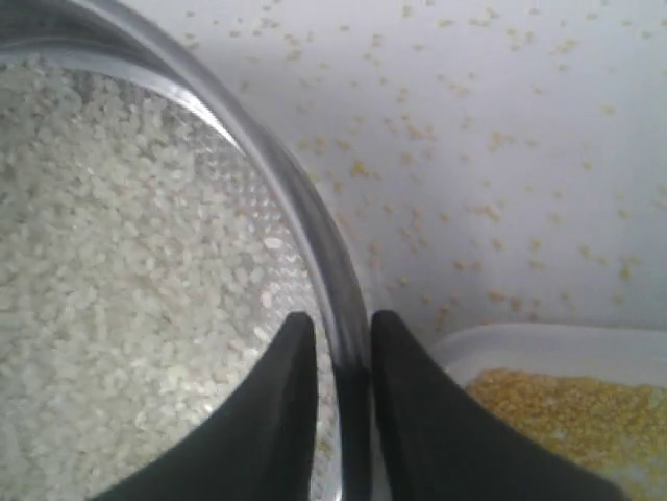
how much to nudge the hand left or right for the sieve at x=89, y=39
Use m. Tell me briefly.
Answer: 0.07 metres to the left, more or less.
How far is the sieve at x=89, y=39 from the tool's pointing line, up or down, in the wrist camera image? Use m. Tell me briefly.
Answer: 0.07 metres up.
